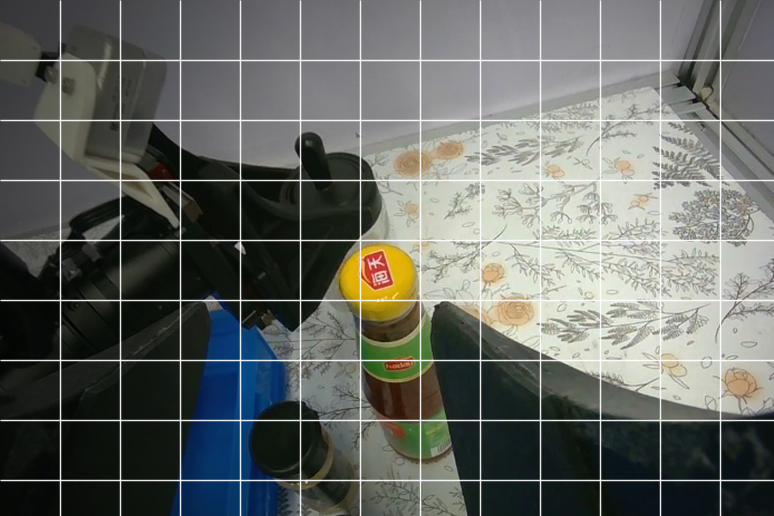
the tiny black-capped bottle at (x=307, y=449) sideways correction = 6 millimetres to the left
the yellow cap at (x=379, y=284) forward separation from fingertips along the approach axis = 36 millimetres
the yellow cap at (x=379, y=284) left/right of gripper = right
